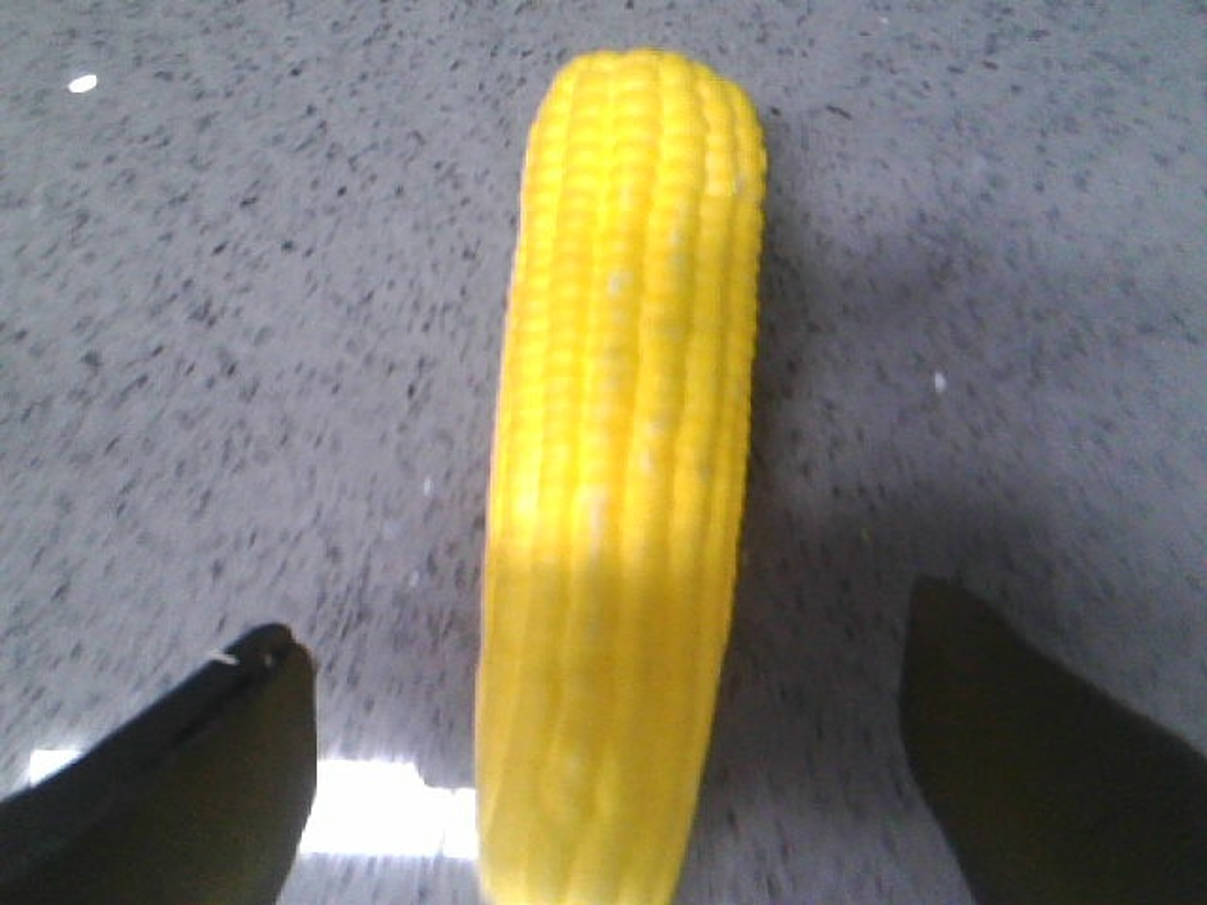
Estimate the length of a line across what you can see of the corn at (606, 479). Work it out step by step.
Physical size ~ 4.6 cm
Endpoints: (493, 471), (743, 490)
Size in the image = sqrt((743 - 493)**2 + (490 - 471)**2) = 251 px
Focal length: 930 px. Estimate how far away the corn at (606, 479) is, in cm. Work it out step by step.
Distance = focal length * physical size / size in the image = 930 * 4.6 / 251 = 17.0 cm
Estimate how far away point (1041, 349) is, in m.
0.210
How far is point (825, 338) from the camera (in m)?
0.210
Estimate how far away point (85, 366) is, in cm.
20.9
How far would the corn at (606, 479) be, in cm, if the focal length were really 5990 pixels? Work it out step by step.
Distance = focal length * physical size / size in the image = 5990 * 4.6 / 251 = 109.8 cm
